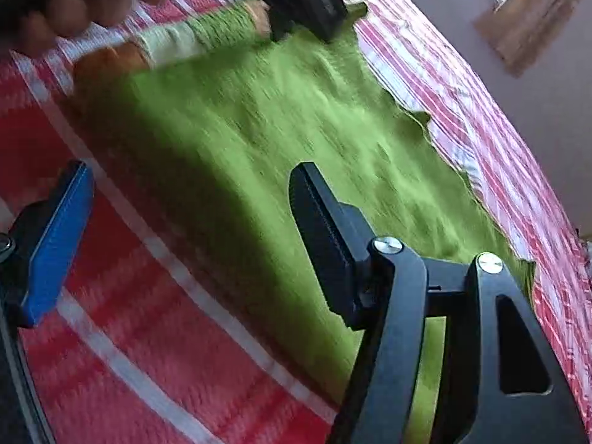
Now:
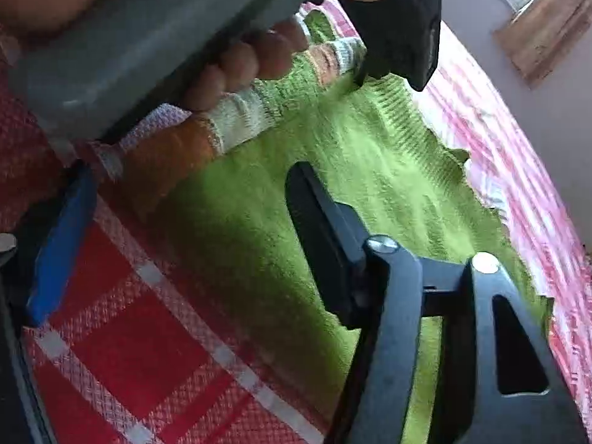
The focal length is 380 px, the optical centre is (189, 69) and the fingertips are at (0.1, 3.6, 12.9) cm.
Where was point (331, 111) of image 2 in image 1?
[269, 55]
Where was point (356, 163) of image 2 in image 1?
[296, 100]
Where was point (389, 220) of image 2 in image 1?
[329, 152]
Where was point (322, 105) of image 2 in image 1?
[259, 47]
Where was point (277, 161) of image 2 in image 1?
[210, 85]
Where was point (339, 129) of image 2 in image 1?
[278, 70]
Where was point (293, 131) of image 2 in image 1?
[226, 63]
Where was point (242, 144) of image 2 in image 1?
[174, 64]
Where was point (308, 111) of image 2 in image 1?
[242, 49]
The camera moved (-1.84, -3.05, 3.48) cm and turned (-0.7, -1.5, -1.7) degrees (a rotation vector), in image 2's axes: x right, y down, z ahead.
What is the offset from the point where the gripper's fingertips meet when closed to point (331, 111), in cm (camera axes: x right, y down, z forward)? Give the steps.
Match in image 1: (269, 55)
Lens distortion: small
Corrected for the turn = (269, 55) rotated by (0.7, 1.5, 1.7) degrees = (280, 53)
Disparity in y = 53 - 111 = -58 px
Pixels from centre = 53 - 69 = -16 px
Depth = (focal length × move down - pixels from centre × move ahead) / disparity = (380 × (-3.05) - (-16) × 3.48) / (-58) = (-1159 - (-55.68)) / (-58) = -1103.32 / (-58) = 19.0 cm
Right of the camera ≈ 7.5 cm
Down from the camera ≈ 2.2 cm
Offset = (right, down, depth) - fingertips = (7.5, 2.2, 19.0) - (0.1, 3.6, 12.9) = (7.4, -1.4, 6.1) cm
If I closed now, would that point be between the fingertips? no
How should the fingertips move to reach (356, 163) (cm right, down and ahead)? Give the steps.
Match in image 1: (296, 100)
Lens distortion: too large to triangulate
Depth by eye ≈ 17.7 cm
Right of the camera ≈ 8.6 cm
Down from the camera ≈ 4.8 cm
Offset = (right, down, depth) - fingertips = (8.6, 4.8, 17.7) - (0.1, 3.6, 12.9) = (8.5, 1.2, 4.8) cm
If I closed now, would that point be between the fingertips? no
